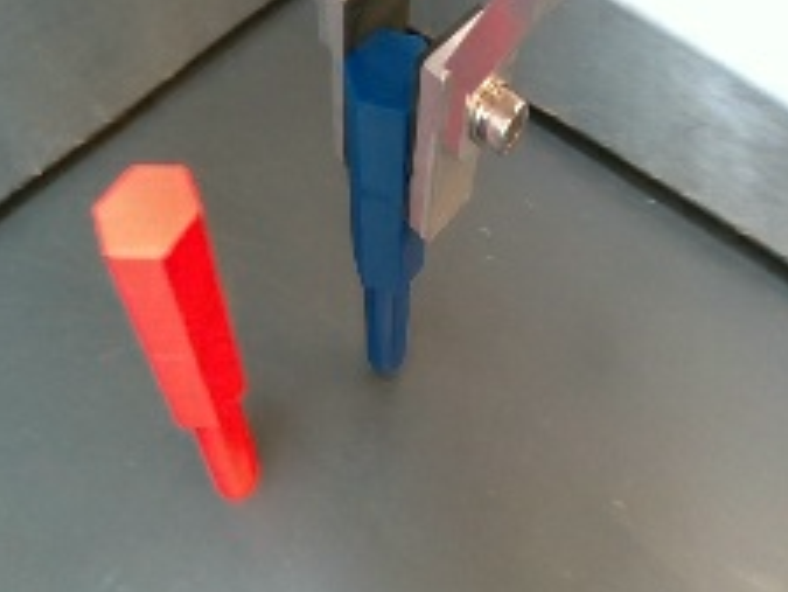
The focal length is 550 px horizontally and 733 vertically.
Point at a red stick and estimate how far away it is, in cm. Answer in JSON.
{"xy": [152, 232], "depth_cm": 11.1}
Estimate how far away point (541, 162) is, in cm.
26.9
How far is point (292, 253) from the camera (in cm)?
24.1
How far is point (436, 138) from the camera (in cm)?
12.4
